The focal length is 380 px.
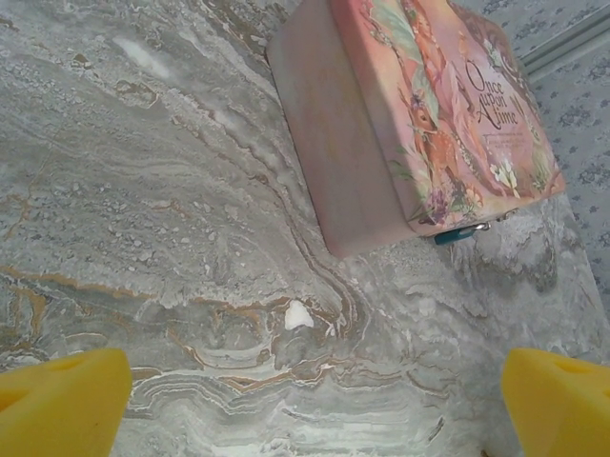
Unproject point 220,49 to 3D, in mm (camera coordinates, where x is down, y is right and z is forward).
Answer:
(-124, -61, 255)

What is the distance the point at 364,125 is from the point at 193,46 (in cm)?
12.5

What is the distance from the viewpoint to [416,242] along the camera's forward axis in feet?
1.078

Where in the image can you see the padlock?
(459, 232)

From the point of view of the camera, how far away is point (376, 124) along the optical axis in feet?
0.697

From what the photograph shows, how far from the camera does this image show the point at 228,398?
19.3cm

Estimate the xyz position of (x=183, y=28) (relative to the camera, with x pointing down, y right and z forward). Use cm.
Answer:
(-13.1, -8.2, 24.1)

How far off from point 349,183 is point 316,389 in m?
0.128

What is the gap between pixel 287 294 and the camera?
0.233 metres

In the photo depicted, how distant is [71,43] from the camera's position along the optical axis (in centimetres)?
19.5

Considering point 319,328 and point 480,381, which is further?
point 480,381

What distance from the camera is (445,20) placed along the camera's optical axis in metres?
0.288

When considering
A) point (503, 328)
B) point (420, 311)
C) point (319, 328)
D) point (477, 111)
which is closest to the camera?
point (319, 328)

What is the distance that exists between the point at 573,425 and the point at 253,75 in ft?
0.858

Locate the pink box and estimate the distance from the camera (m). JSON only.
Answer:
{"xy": [419, 114], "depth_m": 0.219}

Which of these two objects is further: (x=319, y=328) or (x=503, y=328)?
(x=503, y=328)

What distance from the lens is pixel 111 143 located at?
0.193 m

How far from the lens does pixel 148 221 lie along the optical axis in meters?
0.193

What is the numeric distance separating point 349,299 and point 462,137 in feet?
0.442
